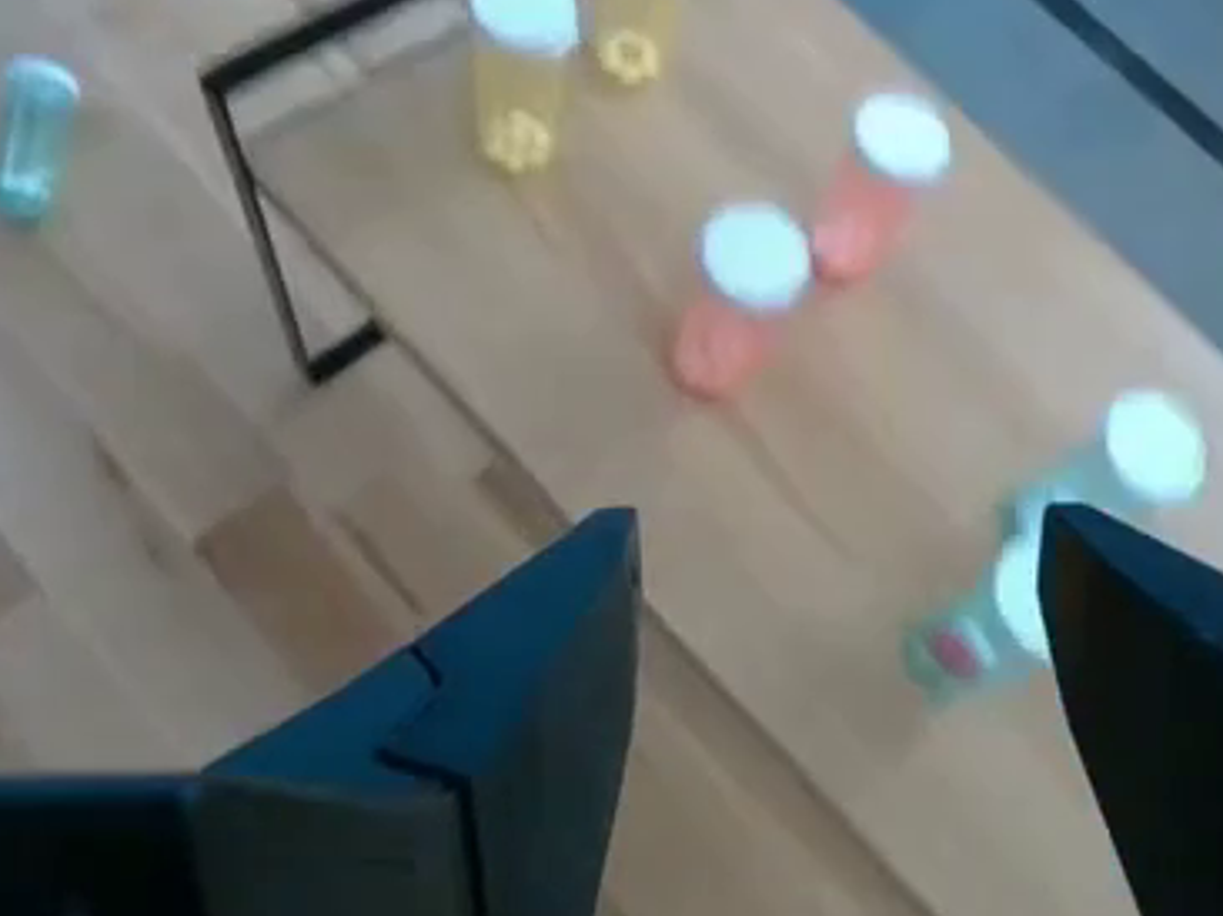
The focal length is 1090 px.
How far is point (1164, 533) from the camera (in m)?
0.33
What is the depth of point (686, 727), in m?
0.41
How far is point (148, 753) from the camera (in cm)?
36.3
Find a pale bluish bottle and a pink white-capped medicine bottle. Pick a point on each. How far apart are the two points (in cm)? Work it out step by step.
Pale bluish bottle: pixel (41, 81), depth ≈ 43.5 cm
Pink white-capped medicine bottle: pixel (753, 245), depth ≈ 25.9 cm
Difference across the image ≈ 30.2 cm
Depth difference = 43.5 - 25.9 = 17.6 cm
Total distance = sqrt(difference across the image^2 + depth difference^2) = sqrt(30.2^2 + 17.6^2) = 35.0 cm
